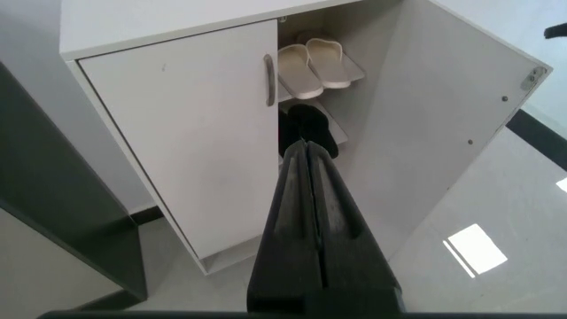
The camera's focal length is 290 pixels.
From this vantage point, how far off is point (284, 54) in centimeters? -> 57.1
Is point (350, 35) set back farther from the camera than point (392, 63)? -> yes
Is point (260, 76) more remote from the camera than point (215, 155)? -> no
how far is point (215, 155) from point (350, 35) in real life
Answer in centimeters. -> 36.4
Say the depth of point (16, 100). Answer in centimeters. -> 47.8
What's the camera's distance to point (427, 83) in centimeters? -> 46.1
